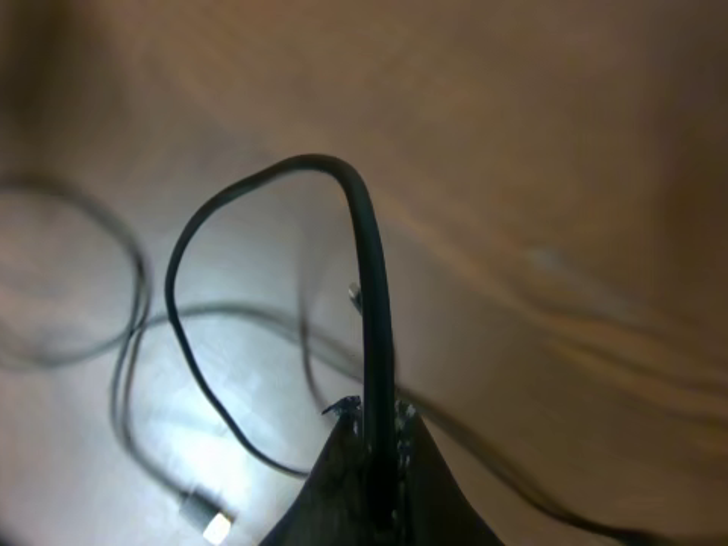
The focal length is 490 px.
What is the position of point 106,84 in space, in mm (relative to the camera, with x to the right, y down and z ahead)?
(-189, -139, 360)

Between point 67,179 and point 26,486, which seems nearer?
point 67,179

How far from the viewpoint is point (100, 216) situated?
14.53 inches

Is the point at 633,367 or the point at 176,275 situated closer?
the point at 633,367

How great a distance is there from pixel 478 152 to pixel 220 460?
0.295 metres

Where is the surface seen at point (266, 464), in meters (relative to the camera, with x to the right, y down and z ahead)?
(-0.073, 0.144, 0.371)

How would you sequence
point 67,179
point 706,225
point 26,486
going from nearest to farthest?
point 706,225, point 67,179, point 26,486

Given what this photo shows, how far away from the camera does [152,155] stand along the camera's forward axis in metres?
0.361

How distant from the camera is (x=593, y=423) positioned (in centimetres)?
34.1

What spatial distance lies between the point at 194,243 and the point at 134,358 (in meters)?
0.102

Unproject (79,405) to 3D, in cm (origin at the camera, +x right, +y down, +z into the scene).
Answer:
(-22.2, 10.4, 38.5)

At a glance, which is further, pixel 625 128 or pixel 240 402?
pixel 240 402

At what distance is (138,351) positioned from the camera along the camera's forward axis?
375 millimetres

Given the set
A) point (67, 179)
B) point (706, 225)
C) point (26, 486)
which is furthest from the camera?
point (26, 486)

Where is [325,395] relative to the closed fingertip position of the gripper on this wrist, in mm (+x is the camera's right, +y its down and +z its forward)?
(-29, 55, 266)

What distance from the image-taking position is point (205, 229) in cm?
36.1

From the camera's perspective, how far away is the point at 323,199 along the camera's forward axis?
34.9 centimetres

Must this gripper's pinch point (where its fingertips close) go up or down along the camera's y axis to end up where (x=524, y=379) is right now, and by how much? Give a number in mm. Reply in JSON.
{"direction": "down", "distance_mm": 41}

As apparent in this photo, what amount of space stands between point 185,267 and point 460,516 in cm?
34.0

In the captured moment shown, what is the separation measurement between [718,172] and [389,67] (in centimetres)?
22.9

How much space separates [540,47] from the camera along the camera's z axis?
0.324 meters

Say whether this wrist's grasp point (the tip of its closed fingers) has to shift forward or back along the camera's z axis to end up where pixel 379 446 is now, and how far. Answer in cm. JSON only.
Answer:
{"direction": "back", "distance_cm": 1.9}

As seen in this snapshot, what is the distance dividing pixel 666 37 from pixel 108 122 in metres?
0.391

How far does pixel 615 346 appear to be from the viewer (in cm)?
33.5

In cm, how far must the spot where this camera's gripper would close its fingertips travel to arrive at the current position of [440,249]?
25.8

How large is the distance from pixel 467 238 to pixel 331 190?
0.101 metres

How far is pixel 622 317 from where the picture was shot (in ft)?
1.091
